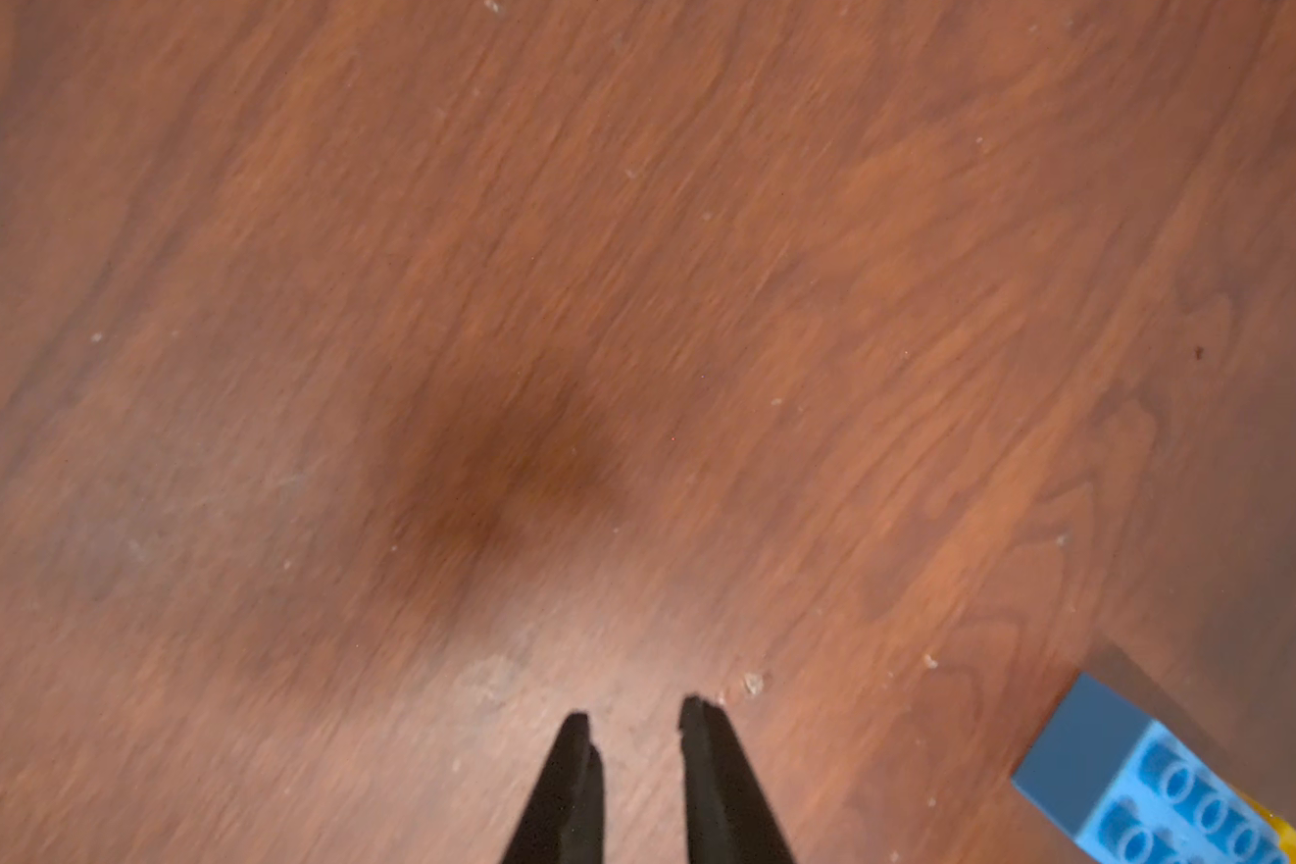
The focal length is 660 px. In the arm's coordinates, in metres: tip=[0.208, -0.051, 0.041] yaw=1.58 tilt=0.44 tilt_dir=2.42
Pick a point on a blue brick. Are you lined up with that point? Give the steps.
Blue brick: at (1147, 800)
Spot straight below the gripper: (606, 609)
Offset right in the picture ≈ 0.122 m
Offset up in the picture ≈ -0.054 m
Picture right, in the arm's axes = (cos(yaw), sin(yaw)) = (cos(1.58), sin(1.58)) = (-0.009, 1.000)
Picture up, in the arm's axes = (-sin(yaw), cos(yaw)) = (-1.000, -0.009)
Move = offset right × picture right + offset up × picture up = 0.122 × (-0.009, 1.000) + (-0.054) × (-1.000, -0.009) = (0.053, 0.122) m
New position = tip + move = (0.208, -0.051) + (0.053, 0.122) = (0.261, 0.071) m
Length of the move = √(0.053² + 0.122²) = 0.133 m
Lined up (within 0.02 m)? 0.133 ≥ 0.02, so no
